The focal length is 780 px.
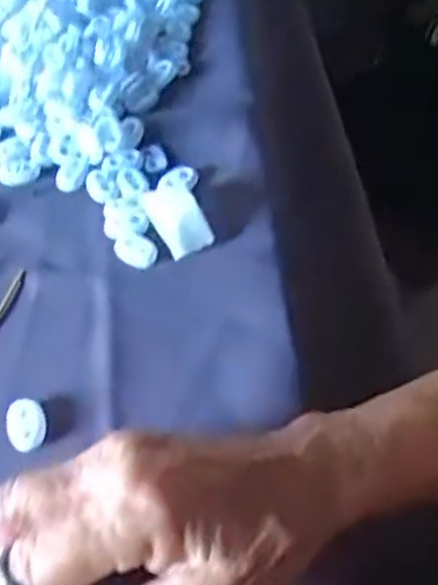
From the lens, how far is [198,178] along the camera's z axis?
0.415 m

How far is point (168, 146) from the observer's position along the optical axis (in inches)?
17.16

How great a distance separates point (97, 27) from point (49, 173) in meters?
0.113

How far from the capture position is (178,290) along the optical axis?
1.234ft

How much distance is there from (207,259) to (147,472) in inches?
6.10

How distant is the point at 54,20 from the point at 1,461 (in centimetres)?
28.8

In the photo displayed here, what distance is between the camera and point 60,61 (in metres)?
0.457

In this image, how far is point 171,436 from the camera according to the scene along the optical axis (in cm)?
27.0

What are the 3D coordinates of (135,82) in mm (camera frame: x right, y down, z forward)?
(-49, -123, 456)

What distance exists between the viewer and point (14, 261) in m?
0.391

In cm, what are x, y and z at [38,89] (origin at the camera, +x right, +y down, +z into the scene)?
(-10.5, -11.8, 45.0)

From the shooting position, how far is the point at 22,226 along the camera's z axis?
1.328ft

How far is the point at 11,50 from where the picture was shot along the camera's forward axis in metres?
0.468

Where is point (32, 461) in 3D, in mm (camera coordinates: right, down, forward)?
(-77, 70, 324)

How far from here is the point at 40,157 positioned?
0.428 m

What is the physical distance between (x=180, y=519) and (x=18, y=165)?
25.2cm

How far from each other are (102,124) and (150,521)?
0.252 meters
